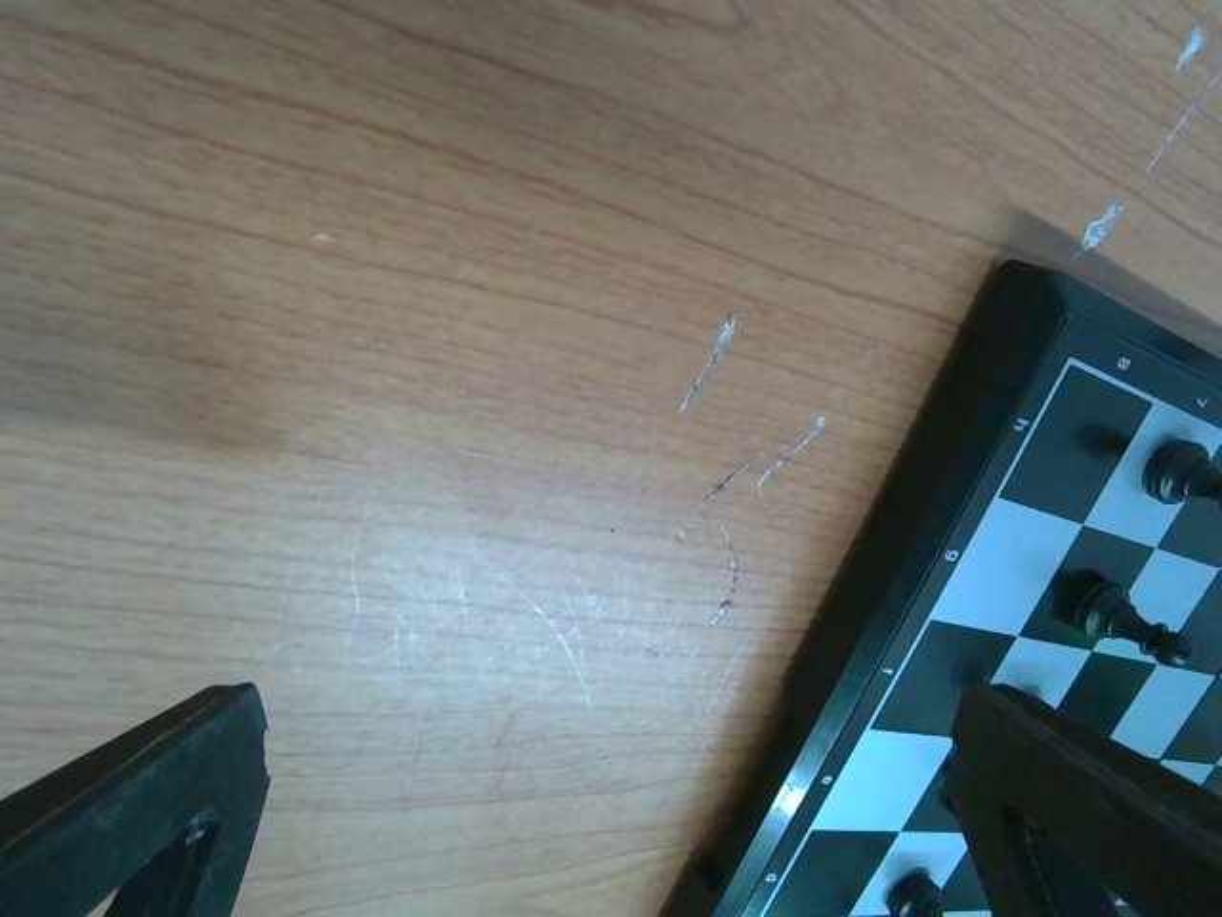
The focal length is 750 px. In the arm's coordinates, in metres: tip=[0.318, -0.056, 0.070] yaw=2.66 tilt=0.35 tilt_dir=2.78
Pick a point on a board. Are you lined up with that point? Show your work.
Board: pixel (1016, 501)
Where the gripper would land: (507, 532)
Gap right in the picture ≈ 0.111 m
Gap up in the picture ≈ -0.003 m
Picture right, in the arm's axes = (cos(yaw), sin(yaw)) = (cos(2.66), sin(2.66)) = (-0.886, 0.463)
Picture up, in the arm's axes = (-sin(yaw), cos(yaw)) = (-0.463, -0.886)
Move = gap right * picture right + gap up * picture up = 0.111 * (-0.886, 0.463) + (-0.003) * (-0.463, -0.886) = (-0.097, 0.054) m
Target = tip + move = (0.318, -0.056) + (-0.097, 0.054) = (0.221, -0.002) m
Length of the move = sqrt((-0.097)^2 + 0.054^2) = 0.111 m
Lined up (within 0.02 m)? 0.111 >= 0.02, so no
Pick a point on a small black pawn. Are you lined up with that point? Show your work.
Small black pawn: pixel (1180, 472)
Where the gripper would land: (507, 532)
Gap right in the picture ≈ 0.155 m
Gap up in the picture ≈ -0.001 m
Picture right, in the arm's axes = (cos(yaw), sin(yaw)) = (cos(2.66), sin(2.66)) = (-0.886, 0.463)
Picture up, in the arm's axes = (-sin(yaw), cos(yaw)) = (-0.463, -0.886)
Move = gap right * picture right + gap up * picture up = 0.155 * (-0.886, 0.463) + (-0.001) * (-0.463, -0.886) = (-0.137, 0.073) m
Target = tip + move = (0.318, -0.056) + (-0.137, 0.073) = (0.181, 0.017) m
Length of the move = sqrt((-0.137)^2 + 0.073^2) = 0.155 m
Lined up (within 0.02 m)? 0.155 >= 0.02, so no
